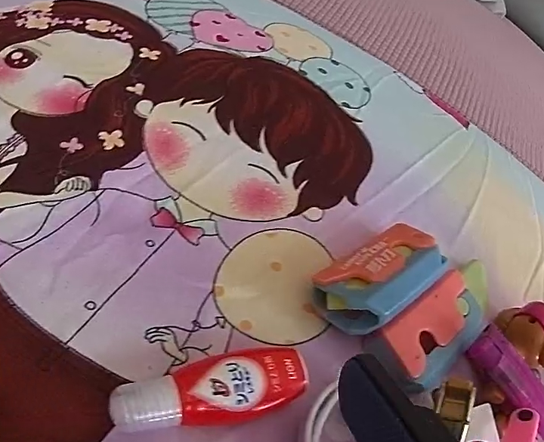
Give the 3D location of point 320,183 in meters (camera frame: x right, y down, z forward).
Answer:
(0.028, -0.021, 0.261)

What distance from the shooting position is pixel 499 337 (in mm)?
203

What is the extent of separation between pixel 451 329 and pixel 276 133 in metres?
0.147

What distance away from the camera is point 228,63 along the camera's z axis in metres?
0.296

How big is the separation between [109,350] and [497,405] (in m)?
0.188

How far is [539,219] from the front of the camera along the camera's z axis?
0.337 meters

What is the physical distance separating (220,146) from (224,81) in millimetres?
57

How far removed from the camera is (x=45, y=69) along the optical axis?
0.780ft

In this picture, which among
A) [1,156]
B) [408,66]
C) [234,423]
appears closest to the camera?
[234,423]

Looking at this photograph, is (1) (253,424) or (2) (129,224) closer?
(1) (253,424)

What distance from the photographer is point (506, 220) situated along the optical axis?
1.031 ft

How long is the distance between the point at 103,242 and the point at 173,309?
0.044 meters

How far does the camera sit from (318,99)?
308 millimetres

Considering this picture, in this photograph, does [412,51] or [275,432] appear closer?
[275,432]

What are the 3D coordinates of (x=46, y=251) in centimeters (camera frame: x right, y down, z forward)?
(-9.6, 1.3, 18.2)

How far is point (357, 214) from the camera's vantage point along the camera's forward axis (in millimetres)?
258

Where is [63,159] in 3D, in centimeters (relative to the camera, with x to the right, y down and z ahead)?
(-10.3, -3.2, 21.3)

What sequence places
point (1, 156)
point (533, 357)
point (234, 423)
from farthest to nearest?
1. point (533, 357)
2. point (1, 156)
3. point (234, 423)

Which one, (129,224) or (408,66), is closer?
(129,224)

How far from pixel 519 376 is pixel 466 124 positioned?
0.251m

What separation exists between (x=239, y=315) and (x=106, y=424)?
75 mm

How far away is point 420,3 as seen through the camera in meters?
0.544

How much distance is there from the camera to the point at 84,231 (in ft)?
0.642
